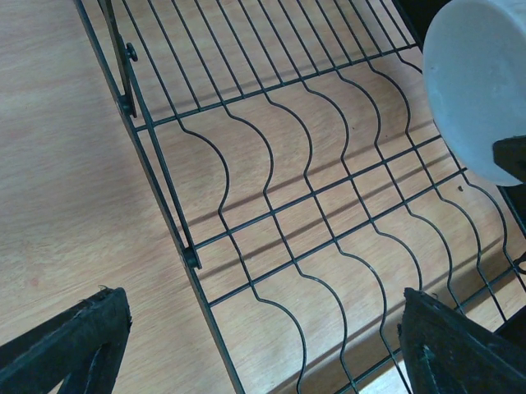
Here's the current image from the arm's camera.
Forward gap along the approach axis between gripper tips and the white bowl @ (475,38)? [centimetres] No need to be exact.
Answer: 13 centimetres
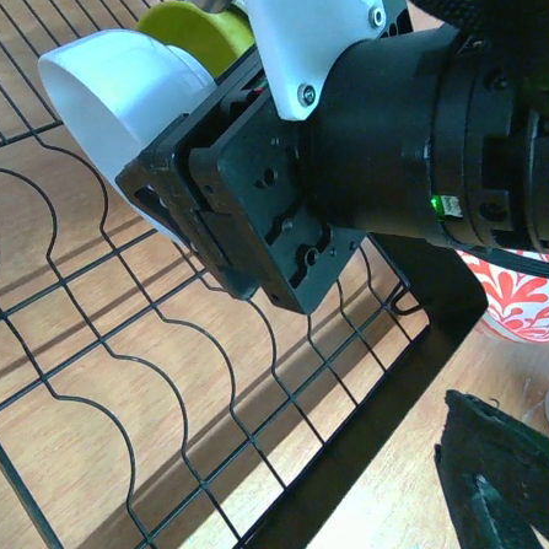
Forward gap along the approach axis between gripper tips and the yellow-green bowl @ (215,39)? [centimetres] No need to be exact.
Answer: 20 centimetres
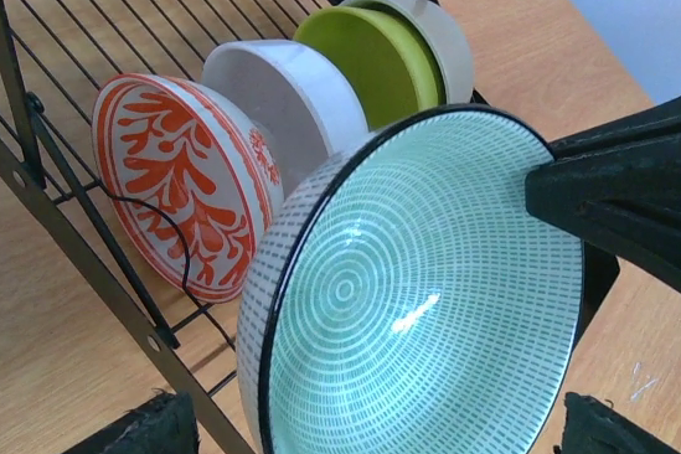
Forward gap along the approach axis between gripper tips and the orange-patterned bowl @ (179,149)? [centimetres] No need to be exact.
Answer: 19 centimetres
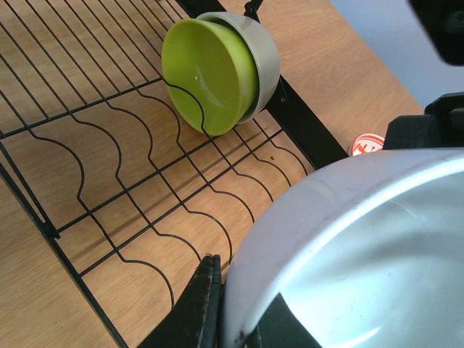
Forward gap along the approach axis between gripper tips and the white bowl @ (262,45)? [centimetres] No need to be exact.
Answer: 22 centimetres
